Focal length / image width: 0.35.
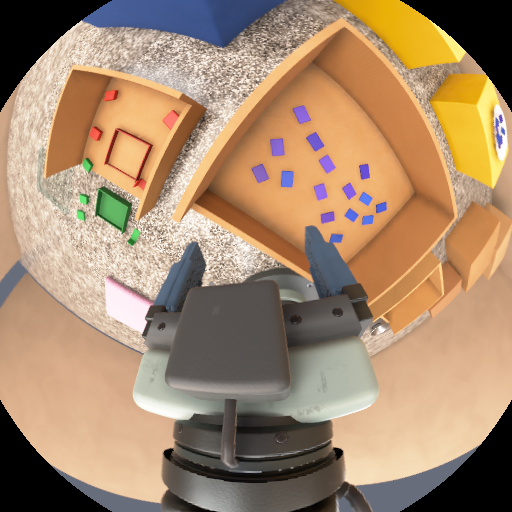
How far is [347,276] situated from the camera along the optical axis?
0.091 meters

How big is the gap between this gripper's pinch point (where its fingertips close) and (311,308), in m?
0.098

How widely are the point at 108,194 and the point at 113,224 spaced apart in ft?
0.507

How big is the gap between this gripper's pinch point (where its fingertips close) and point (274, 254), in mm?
386

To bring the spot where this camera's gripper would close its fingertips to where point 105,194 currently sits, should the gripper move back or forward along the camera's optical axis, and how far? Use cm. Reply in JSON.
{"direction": "forward", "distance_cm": 37.2}

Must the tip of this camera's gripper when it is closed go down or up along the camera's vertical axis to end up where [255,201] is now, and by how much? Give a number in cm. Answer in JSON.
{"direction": "up", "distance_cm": 17.8}

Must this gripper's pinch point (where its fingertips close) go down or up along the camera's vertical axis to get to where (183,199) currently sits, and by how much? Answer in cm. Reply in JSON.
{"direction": "up", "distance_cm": 10.8}

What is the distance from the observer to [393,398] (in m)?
1.136

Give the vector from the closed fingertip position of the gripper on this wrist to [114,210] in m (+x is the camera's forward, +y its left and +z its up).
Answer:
(0.421, 0.612, 0.189)

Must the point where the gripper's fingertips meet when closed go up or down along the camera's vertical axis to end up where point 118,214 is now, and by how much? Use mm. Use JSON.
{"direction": "up", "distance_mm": 172}

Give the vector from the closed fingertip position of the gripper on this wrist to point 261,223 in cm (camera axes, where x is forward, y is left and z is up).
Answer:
(47.8, -2.3, 11.0)

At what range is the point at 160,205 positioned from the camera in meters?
0.592

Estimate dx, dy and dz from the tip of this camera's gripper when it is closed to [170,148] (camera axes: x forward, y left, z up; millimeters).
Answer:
(231, 235, 291)

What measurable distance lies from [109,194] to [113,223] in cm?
15.3

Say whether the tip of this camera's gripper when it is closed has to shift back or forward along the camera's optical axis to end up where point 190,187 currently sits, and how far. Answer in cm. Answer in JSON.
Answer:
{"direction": "forward", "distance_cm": 15.9}

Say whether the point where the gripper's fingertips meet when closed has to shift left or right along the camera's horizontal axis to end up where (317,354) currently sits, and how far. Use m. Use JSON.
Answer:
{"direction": "right", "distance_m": 0.024}

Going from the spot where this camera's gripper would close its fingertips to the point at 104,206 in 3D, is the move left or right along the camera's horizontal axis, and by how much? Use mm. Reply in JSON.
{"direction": "left", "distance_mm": 670}

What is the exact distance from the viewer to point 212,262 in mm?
758

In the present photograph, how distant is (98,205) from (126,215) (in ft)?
0.598

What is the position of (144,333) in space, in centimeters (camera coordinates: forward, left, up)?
(7.9, 6.2, -4.3)
